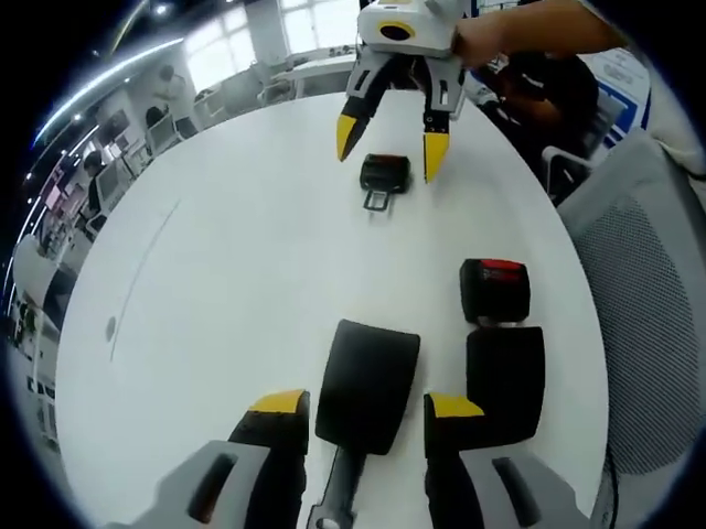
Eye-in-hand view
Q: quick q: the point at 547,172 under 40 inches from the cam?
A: yes
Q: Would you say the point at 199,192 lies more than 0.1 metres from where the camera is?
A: yes
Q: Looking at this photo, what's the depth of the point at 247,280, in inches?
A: About 7.5 inches from the camera.
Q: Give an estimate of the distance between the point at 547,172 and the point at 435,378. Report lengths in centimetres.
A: That's roughly 74.0 centimetres.
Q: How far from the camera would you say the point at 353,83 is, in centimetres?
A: The point at 353,83 sits about 16.9 centimetres away.
